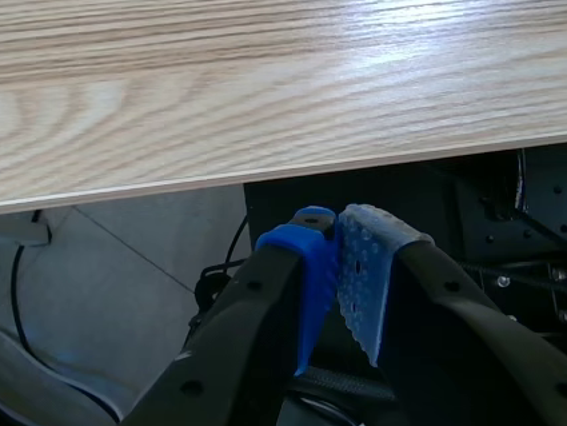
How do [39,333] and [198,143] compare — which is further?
[39,333]

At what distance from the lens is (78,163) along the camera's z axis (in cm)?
16.0

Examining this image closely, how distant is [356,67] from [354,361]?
26.6cm

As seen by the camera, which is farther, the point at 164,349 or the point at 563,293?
the point at 164,349

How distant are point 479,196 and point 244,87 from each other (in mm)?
282

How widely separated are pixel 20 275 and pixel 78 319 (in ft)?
0.39

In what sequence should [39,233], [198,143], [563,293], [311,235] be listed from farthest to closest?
[39,233]
[563,293]
[198,143]
[311,235]

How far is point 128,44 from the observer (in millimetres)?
163

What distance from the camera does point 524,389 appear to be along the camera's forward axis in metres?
0.06

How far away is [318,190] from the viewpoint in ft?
1.30

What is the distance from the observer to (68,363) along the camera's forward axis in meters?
0.86

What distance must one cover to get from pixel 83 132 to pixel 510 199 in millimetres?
320

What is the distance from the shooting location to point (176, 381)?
0.07 meters

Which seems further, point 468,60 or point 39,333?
point 39,333

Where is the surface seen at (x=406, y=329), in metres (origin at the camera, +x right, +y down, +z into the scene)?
(0.023, 0.021, 0.096)

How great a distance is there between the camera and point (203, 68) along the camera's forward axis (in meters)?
0.16

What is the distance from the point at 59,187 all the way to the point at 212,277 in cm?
33.8

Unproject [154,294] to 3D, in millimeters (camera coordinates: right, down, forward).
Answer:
(-213, 134, 871)

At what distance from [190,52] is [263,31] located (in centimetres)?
2.4

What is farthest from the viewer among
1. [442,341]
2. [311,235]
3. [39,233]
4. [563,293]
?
[39,233]

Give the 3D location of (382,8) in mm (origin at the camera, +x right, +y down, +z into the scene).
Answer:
(32, -66, 168)

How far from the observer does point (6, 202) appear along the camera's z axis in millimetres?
158

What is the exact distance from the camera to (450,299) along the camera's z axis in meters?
0.08
